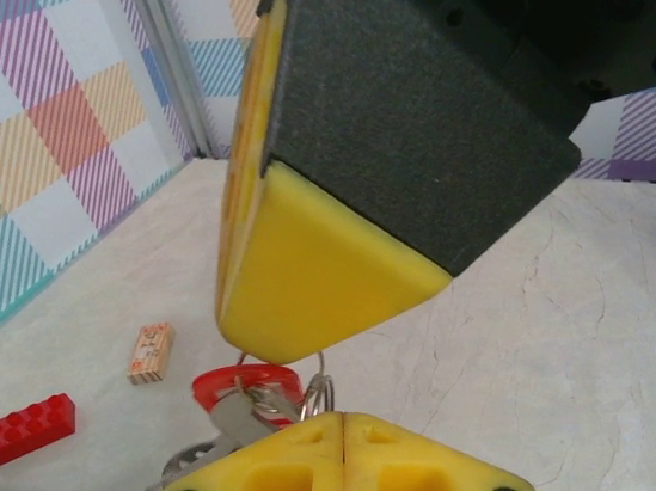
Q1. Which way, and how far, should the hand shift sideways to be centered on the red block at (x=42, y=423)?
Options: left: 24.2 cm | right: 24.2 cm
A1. left: 24.2 cm

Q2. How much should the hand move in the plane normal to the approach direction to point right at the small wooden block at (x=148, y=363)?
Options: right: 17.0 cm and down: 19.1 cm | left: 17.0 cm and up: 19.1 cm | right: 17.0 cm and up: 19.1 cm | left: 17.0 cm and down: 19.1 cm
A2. left: 17.0 cm and down: 19.1 cm

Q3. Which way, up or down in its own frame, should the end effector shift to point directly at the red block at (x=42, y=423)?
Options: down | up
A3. down

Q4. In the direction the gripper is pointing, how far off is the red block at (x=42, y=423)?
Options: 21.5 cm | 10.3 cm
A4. 21.5 cm

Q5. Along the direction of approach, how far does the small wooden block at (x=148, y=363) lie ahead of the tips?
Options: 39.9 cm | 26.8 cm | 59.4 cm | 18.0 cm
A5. 26.8 cm

